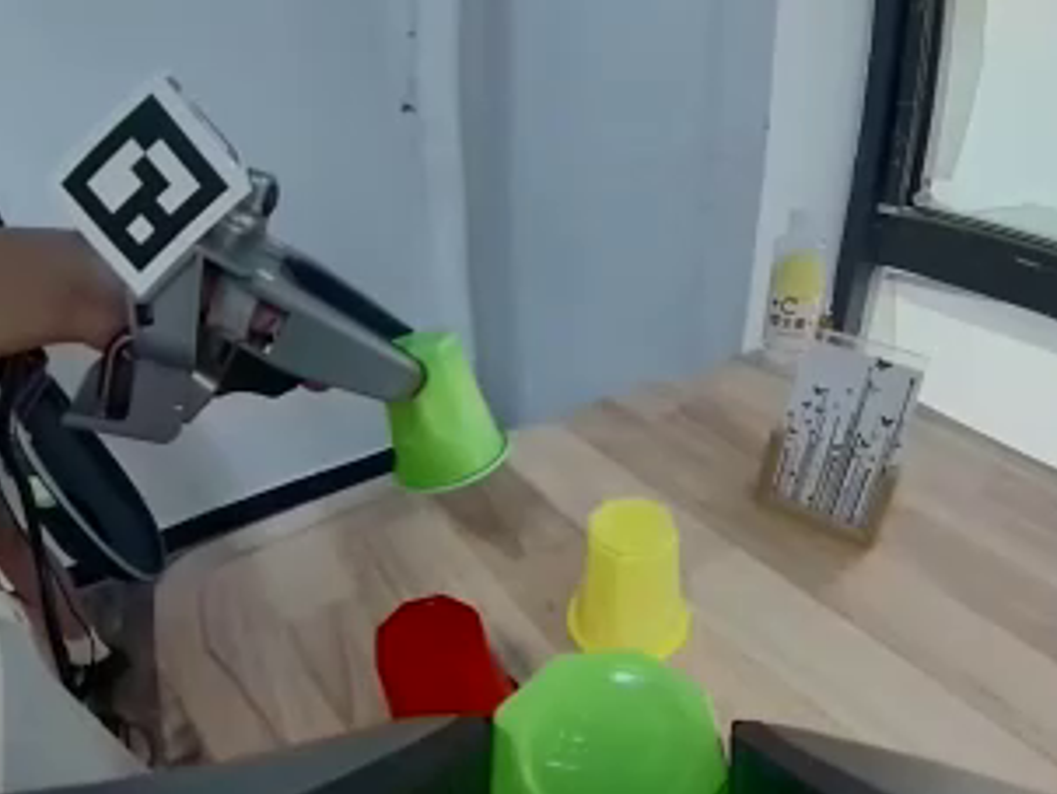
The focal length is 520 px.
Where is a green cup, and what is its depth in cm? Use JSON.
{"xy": [449, 438], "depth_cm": 28.5}
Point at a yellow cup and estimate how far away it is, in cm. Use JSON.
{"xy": [628, 606], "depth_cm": 27.8}
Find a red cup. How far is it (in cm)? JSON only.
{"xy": [435, 655], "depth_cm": 20.5}
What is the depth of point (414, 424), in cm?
28.1
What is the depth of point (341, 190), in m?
1.07
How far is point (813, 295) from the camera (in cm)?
62.3
